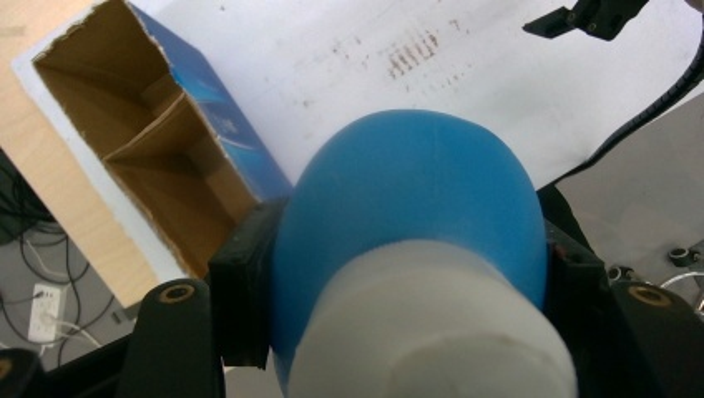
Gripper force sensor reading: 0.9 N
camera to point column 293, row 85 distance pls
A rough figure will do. 473 mm
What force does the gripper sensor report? The gripper sensor reports a force of 0.9 N.
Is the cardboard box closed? No, it is open.
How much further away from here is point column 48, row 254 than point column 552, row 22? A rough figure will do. 939 mm
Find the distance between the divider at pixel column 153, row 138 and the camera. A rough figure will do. 351 mm
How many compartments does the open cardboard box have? The box has two compartments.
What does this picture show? A gripper holds a blue object with a white top above a table covered in white paper, next to an open cardboard box with two compartments.
